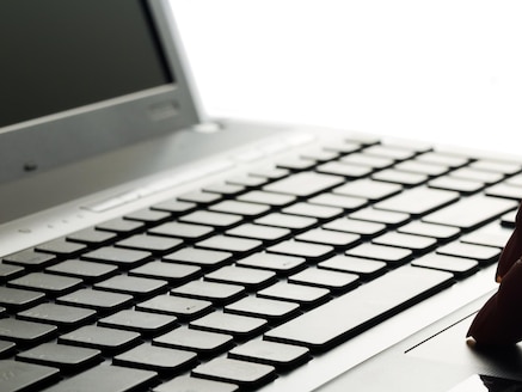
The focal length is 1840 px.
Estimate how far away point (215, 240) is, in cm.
74.1
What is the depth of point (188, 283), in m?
0.686
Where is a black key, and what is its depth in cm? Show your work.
Location: (361, 307)
Edge pixels: (268, 338), (449, 274)
Apparent span = √((449 - 268)² + (338 - 274)²) = 192 px
Actual span ≈ 7.0 cm
Depth = focal length · actual span / apparent span = 1840 · 7.0 / 192 = 67.1 cm
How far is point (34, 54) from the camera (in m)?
0.820
